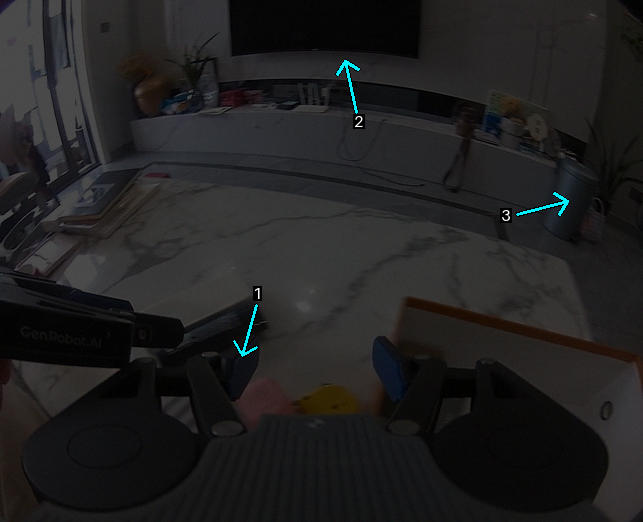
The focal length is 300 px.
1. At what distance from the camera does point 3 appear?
Point 3 sits 43.9 in from the camera.
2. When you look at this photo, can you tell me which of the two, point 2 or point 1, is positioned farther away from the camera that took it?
Of point 2 and point 1, the one with the larger depth is point 2.
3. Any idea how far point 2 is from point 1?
distance from point 2 to point 1 is roughly 75.4 in
